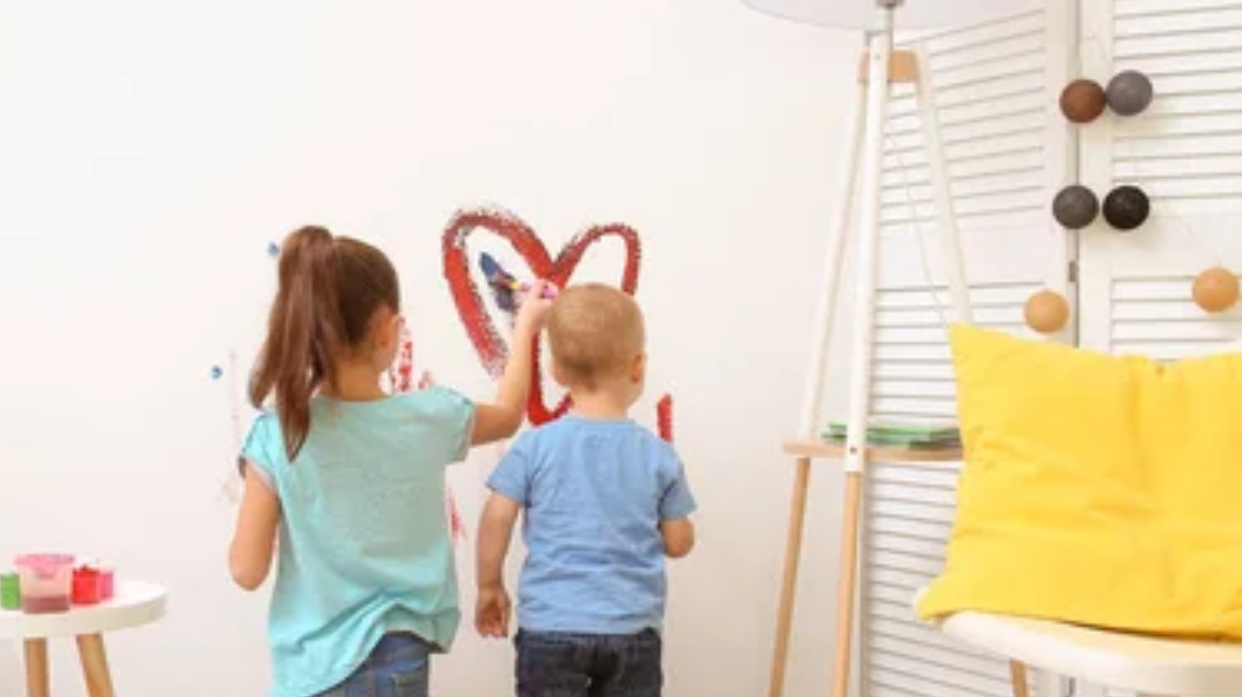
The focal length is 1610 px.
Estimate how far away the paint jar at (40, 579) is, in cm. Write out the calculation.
Endpoints: (13, 565), (75, 565)
Real size: about 8.5 cm
Apparent size = 75 - 13 = 62 px
Depth = focal length * real size / apparent size = 1610 * 8.5 / 62 = 220.7 cm
